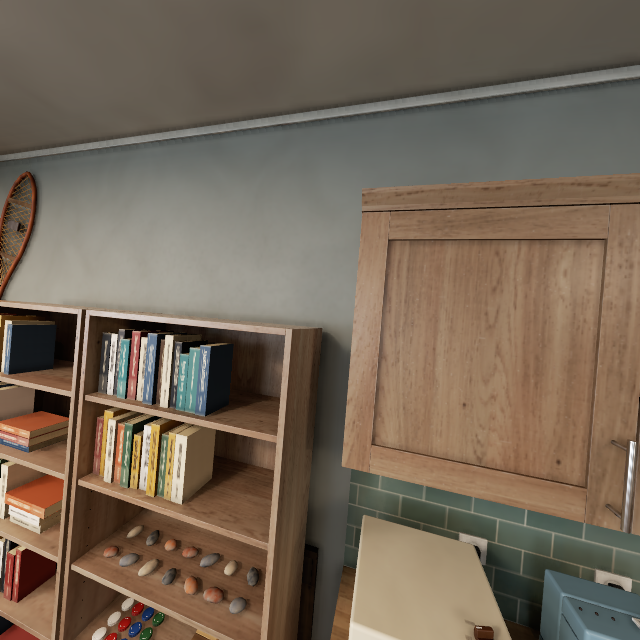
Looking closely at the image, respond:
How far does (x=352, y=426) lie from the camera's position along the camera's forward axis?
63.1 cm

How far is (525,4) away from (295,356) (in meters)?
1.07

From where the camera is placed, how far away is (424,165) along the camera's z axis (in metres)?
0.90

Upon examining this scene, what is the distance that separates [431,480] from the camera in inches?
22.91

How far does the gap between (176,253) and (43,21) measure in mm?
745

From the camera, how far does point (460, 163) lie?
0.87m

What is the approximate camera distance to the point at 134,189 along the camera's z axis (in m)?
1.25

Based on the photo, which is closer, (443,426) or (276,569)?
(443,426)

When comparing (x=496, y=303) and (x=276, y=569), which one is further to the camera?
(x=276, y=569)

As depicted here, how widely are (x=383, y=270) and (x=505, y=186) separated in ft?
1.00

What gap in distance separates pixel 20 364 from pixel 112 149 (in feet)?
3.65

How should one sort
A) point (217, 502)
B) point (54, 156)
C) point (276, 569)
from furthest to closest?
1. point (54, 156)
2. point (217, 502)
3. point (276, 569)

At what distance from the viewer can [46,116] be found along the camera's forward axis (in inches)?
45.51

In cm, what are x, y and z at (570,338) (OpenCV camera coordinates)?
(52.9, 3.9, 52.6)

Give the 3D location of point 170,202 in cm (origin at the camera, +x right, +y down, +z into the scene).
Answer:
(-71.5, -56.2, 119.1)

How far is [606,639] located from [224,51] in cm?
181.3

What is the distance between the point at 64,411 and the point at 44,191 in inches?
48.75

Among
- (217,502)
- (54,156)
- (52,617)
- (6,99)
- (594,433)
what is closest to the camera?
(594,433)

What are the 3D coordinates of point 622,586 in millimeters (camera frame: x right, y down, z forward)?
(884, 779, 728)

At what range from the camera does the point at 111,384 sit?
0.85 m

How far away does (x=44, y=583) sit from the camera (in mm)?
1023

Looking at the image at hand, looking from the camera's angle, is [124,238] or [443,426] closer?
[443,426]

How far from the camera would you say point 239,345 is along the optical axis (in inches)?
40.36
